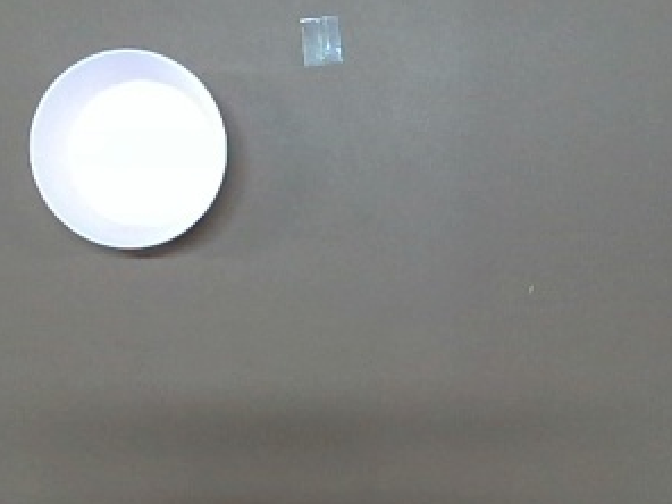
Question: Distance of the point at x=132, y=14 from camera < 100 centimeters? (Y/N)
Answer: Y

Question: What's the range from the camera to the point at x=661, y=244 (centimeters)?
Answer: 57.0 centimeters

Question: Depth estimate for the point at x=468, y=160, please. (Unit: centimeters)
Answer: 56.5 centimeters

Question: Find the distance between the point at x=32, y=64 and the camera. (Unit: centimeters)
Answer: 55.6 centimeters

